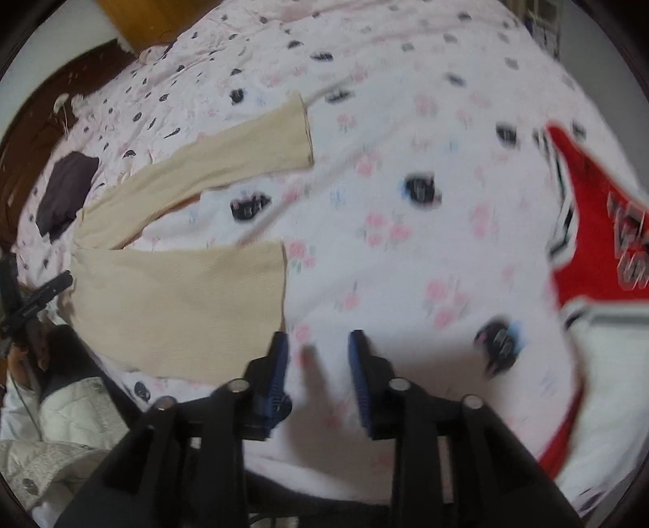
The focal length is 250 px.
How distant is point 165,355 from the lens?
16.9cm

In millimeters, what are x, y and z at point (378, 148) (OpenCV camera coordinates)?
(49, -100, 178)

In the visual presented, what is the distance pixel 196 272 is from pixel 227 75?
0.402 meters

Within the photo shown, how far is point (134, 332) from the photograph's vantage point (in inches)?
7.18

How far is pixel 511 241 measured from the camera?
122 mm

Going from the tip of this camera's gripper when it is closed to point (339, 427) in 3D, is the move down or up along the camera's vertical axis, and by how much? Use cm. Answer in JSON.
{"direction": "down", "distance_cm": 5.3}

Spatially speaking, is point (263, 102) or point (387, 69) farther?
point (263, 102)

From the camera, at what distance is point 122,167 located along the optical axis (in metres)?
0.328

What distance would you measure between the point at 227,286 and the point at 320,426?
0.369 ft

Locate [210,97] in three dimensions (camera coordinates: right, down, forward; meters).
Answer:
(-0.182, -0.299, 0.317)

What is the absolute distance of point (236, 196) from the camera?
18.9 cm

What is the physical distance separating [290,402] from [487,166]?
21.8 centimetres

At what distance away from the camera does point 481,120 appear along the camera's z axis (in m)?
0.160

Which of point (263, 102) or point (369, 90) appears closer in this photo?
point (369, 90)

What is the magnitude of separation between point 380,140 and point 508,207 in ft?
0.373

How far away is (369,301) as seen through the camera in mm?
137

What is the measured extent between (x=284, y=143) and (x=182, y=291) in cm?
15.8

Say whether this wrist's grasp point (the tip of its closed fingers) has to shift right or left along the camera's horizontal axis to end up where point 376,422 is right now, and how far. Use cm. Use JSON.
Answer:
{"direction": "right", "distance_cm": 1.8}

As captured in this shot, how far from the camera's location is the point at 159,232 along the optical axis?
0.211 m

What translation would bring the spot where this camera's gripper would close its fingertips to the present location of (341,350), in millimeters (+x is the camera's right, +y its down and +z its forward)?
(13, 7, 6)

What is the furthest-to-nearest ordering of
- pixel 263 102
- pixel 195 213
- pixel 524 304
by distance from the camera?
pixel 263 102 → pixel 195 213 → pixel 524 304

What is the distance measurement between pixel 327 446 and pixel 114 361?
22.7 centimetres

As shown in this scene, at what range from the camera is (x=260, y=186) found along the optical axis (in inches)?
7.54

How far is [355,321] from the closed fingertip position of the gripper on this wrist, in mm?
24

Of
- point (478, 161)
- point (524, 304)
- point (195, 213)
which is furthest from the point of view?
point (195, 213)

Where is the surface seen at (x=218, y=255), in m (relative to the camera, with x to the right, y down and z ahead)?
(-0.073, -0.013, 0.174)

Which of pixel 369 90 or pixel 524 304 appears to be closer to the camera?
pixel 524 304
